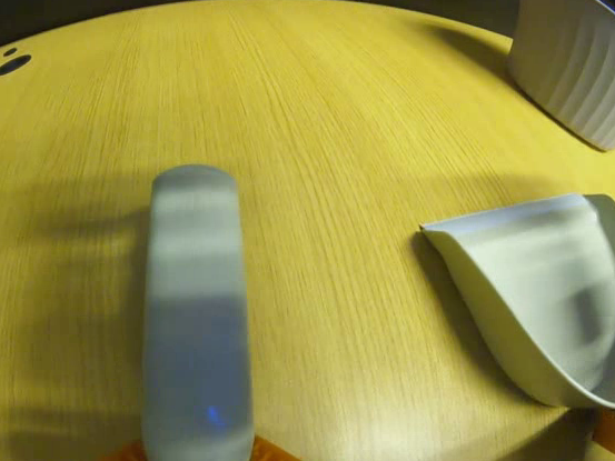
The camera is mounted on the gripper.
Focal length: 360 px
(1) How far away from the viewer does the desktop @ <16, 318> sit, in centimetres? A rough figure will do.
Solution: Around 14 cm.
(2) Checking: how far is the spot at pixel <37, 256> from my camera right now, in centimetres? A rough figure will do.
Solution: Around 17 cm.
(3) Report the depth value at the spot at pixel <87, 101>. In centimetres, please. A rough figure will do.
Solution: Around 25 cm.
(4) Can you tell how much farther the camera is from the spot at pixel <267, 123> than from the spot at pixel <78, 459>, in centimetres? A rough figure will do.
Solution: Around 14 cm.
(5) Estimate how far from the lens the spot at pixel <325, 457> is. In centimetres, please. A rough figure will do.
Solution: Around 14 cm.
(6) Estimate how far from the lens the spot at pixel <341, 342> is. In centimetres, please. A rough figure will do.
Solution: Around 17 cm.
(7) Quick check: how far is the spot at pixel <325, 457> from the spot at pixel <267, 123>, in centimetres? A rough figure will do.
Solution: Around 24 cm.
